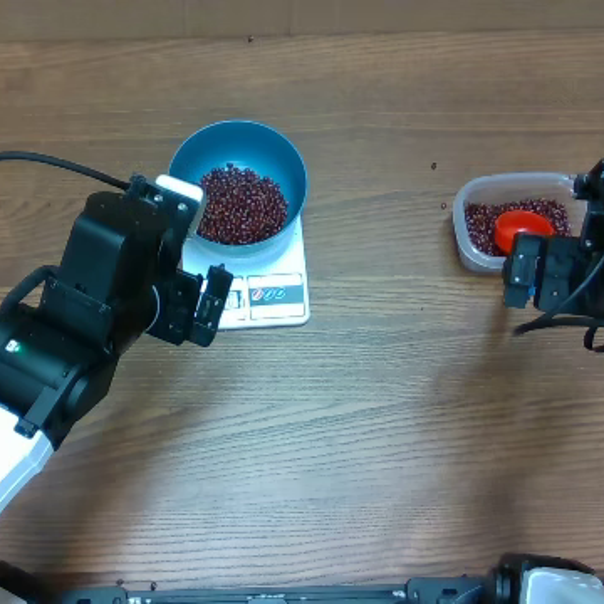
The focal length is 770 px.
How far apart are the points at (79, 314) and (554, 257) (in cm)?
41.0
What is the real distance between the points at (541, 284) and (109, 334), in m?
0.377
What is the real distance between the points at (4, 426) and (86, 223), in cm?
13.4
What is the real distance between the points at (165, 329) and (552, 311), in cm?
33.3
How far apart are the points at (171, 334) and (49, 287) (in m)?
0.152
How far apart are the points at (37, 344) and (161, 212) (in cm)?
13.0
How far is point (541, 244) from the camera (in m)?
0.669
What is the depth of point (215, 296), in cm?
63.9
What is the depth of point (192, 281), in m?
0.614
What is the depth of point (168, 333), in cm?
63.6
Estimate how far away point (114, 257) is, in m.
0.484
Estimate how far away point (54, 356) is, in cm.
46.8
